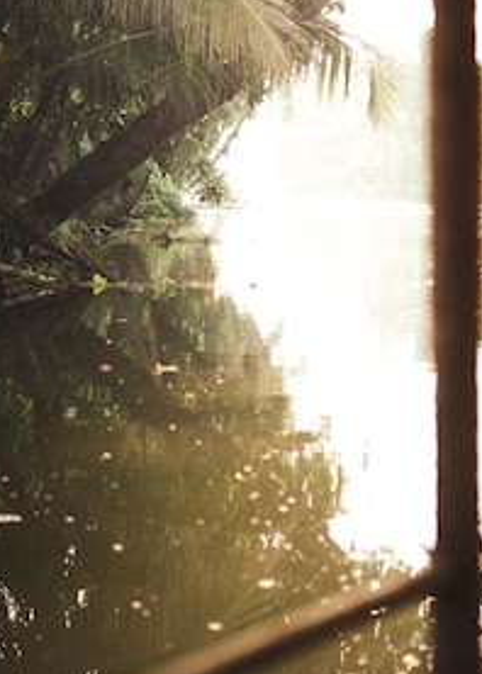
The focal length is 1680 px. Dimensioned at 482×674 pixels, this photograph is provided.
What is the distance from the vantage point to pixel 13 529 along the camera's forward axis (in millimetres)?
10469

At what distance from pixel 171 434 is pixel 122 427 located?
0.55 m

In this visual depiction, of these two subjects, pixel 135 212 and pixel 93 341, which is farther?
pixel 135 212

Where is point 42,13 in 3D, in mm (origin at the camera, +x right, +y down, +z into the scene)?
(-2598, -4228, 21752)

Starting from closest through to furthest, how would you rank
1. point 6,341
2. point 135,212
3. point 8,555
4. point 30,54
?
point 8,555
point 6,341
point 30,54
point 135,212

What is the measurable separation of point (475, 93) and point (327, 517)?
720 cm

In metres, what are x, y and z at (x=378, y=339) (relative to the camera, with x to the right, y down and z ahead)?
(1.67, 0.03, 20.35)

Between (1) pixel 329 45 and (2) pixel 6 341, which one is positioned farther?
(1) pixel 329 45

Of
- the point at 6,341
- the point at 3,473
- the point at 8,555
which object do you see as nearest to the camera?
the point at 8,555

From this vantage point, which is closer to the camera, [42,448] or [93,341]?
[42,448]

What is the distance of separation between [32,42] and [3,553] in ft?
51.8

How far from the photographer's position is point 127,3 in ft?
67.1

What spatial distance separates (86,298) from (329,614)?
21.8 metres

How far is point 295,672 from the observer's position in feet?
26.2

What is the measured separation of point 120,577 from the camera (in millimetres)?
9389

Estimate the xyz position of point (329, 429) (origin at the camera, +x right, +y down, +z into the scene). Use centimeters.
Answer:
(73, 76, 1390)

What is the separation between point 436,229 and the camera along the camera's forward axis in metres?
3.88

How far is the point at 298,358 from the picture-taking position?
1841cm

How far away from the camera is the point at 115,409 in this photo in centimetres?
1495

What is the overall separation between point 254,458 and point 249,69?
1303 cm

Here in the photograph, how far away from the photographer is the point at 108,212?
123 feet

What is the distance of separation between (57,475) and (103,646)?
3.88 metres

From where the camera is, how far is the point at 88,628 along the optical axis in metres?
8.48
